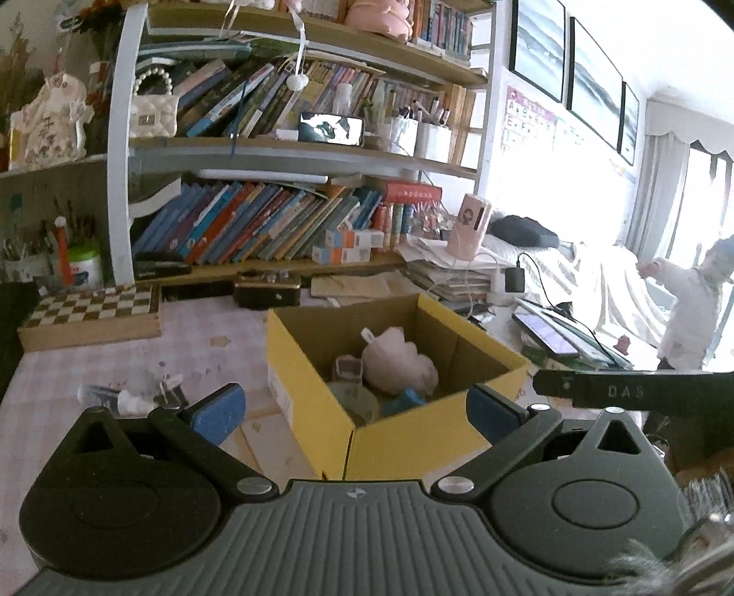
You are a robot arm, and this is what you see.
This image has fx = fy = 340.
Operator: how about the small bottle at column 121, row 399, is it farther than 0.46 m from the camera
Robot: Nope.
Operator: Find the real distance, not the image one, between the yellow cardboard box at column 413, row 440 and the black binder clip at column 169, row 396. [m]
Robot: 0.294 m.
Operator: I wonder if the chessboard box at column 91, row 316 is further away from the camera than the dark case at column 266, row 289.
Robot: Nope.
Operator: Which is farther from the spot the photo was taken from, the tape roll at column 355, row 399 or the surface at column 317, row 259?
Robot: The surface at column 317, row 259.
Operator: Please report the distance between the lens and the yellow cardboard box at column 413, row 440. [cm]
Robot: 28.1 cm.
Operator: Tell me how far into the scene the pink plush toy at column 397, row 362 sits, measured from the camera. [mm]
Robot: 441 mm.
